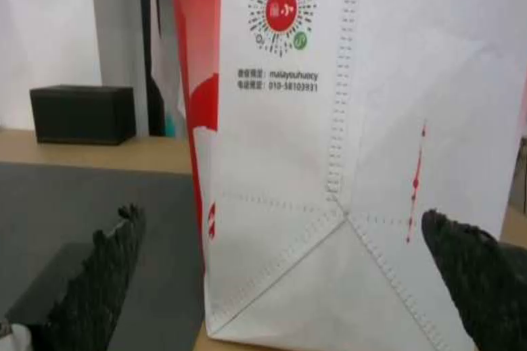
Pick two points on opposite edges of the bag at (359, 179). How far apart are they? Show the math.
Real span ≈ 21.4 cm
Opposite edges: (199, 179), (511, 179)
Apparent span = 511 - 199 = 312 px
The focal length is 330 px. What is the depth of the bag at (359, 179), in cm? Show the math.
Depth = focal length × real span / apparent span = 330 × 21.4 / 312 = 22.6 cm
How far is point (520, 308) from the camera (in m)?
0.08
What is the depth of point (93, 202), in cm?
52.2
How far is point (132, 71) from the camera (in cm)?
99.3
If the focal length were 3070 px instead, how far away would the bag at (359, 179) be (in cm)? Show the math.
Depth = focal length × real span / apparent span = 3070 × 21.4 / 312 = 210.6 cm
